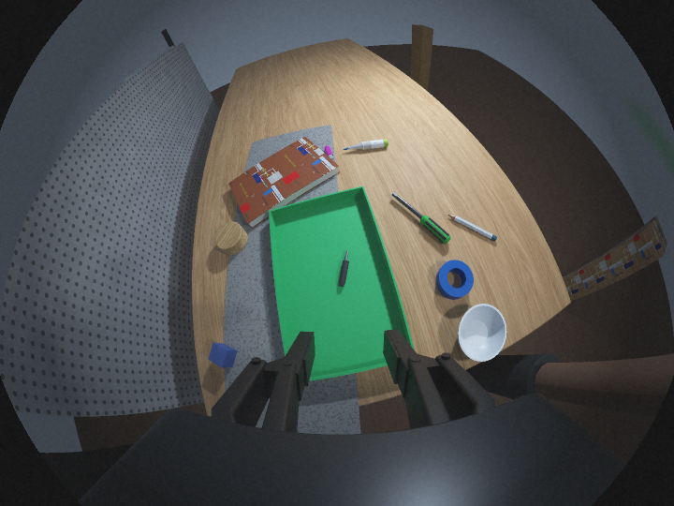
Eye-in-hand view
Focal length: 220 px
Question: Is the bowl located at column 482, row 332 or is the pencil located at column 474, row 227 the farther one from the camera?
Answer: The pencil is deeper.

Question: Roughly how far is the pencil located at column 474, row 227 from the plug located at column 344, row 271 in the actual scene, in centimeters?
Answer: The distance is about 24 cm.

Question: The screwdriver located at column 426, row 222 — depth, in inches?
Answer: Roughly 14 in from the viewpoint.

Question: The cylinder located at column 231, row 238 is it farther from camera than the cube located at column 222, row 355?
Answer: yes

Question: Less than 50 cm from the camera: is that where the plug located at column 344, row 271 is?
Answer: yes

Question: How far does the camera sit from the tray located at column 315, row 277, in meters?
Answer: Close to 0.35 m.

